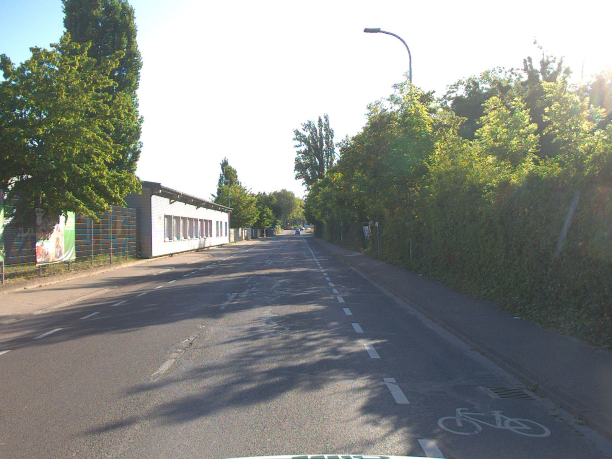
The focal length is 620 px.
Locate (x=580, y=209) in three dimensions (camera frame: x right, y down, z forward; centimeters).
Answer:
(409, -29, 916)

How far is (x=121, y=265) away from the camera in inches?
1052

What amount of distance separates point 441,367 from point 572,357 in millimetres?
1622

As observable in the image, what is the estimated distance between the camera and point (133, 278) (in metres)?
21.0

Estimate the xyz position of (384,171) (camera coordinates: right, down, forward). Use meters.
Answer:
(2.94, -2.08, 23.00)

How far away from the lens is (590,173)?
8684mm

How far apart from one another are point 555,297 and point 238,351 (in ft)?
19.3

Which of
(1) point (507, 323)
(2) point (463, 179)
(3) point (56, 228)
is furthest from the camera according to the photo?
(3) point (56, 228)

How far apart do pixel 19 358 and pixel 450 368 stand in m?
5.23

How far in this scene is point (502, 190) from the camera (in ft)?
41.0

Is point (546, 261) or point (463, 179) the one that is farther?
point (463, 179)

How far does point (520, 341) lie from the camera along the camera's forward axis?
8340 mm

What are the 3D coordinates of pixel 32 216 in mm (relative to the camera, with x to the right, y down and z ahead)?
(-8871, -393, 20085)

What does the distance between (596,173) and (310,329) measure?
4615 millimetres

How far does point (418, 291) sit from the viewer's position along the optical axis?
14725mm

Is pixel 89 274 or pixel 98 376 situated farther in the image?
pixel 89 274

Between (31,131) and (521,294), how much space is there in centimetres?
1429

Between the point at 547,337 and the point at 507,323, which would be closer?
the point at 547,337

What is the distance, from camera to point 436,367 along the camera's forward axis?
22.9ft

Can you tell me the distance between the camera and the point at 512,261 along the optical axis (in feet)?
40.4

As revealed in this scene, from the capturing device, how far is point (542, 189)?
10.6 meters

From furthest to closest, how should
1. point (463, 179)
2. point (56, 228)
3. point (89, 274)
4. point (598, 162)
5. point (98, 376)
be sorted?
1. point (89, 274)
2. point (56, 228)
3. point (463, 179)
4. point (598, 162)
5. point (98, 376)

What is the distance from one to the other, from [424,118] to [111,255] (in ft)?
48.0
